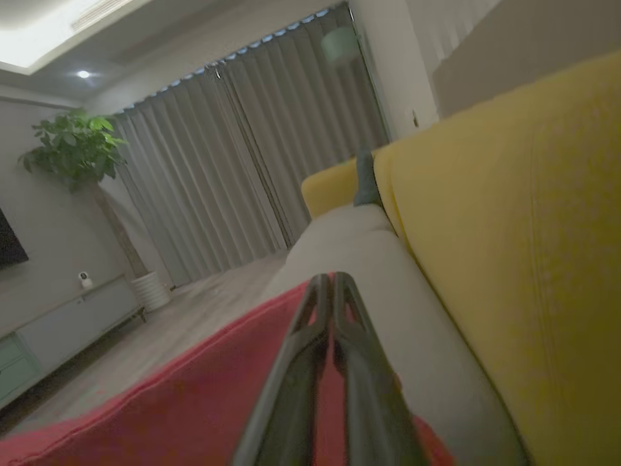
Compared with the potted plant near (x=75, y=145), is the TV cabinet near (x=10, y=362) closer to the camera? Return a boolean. True
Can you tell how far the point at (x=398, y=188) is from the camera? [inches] Approx. 44.0 inches
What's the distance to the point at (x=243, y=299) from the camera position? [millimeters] Approx. 2428 millimeters
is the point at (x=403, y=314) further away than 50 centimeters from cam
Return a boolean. True
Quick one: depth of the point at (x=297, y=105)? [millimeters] Approx. 3472 millimeters
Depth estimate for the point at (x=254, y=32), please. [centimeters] Approx. 333.9 centimeters
